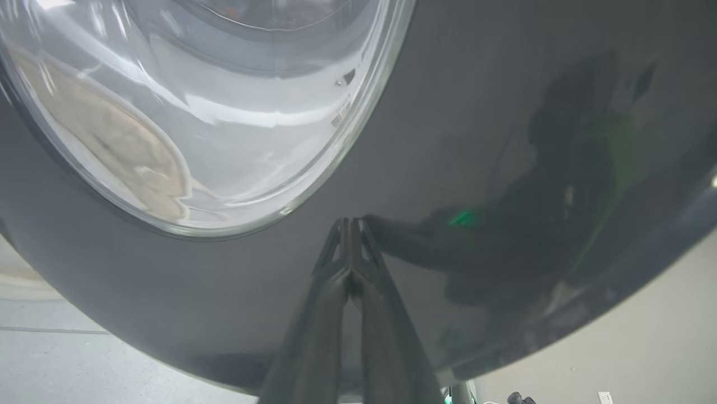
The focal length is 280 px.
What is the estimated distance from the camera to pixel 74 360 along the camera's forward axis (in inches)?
15.90

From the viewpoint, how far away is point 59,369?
385mm

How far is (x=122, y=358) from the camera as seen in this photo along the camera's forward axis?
465 millimetres

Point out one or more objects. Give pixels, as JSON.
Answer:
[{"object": "door", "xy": [167, 292]}, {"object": "glass bowl", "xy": [195, 113]}]
